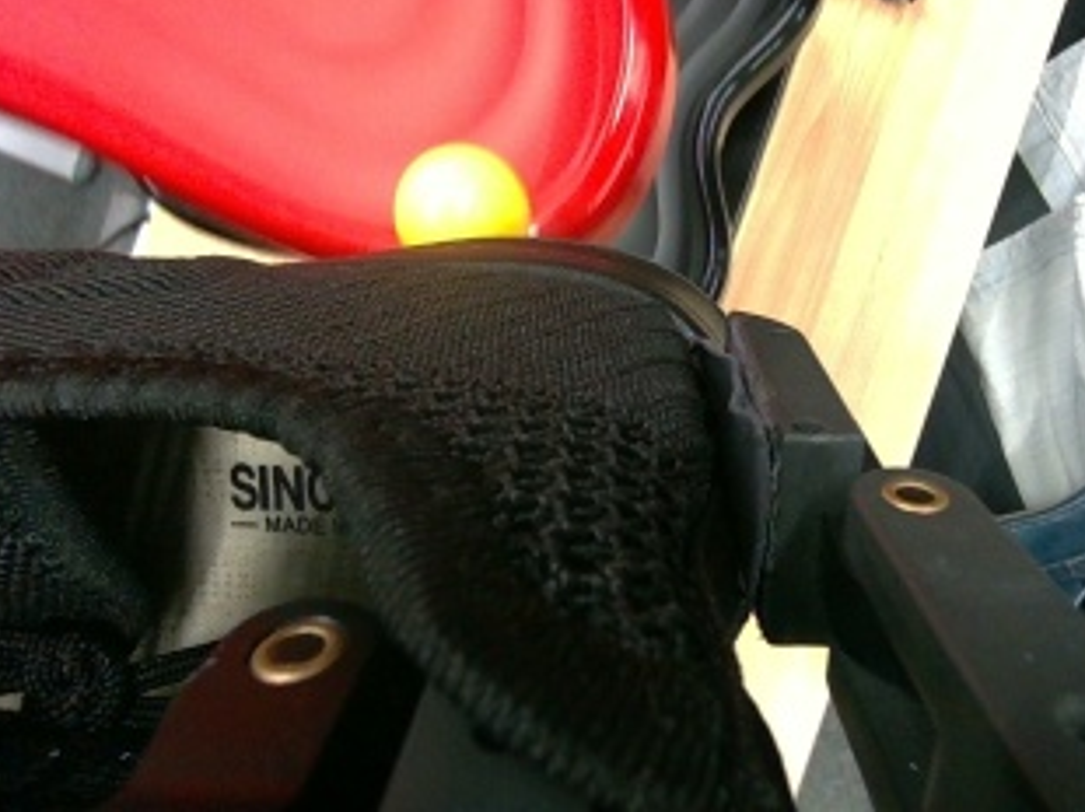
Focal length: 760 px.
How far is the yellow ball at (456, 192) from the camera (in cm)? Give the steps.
Real size ~ 2.8 cm
Endpoints: (398, 197), (524, 187)
Size in pixels = sqrt((524 - 398)**2 + (197 - 187)**2) = 126 px
Depth = focal length * real size / size in pixels = 760 * 2.8 / 126 = 16.9 cm
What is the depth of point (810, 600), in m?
0.09
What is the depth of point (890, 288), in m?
0.48
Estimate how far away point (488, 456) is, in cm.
7.7
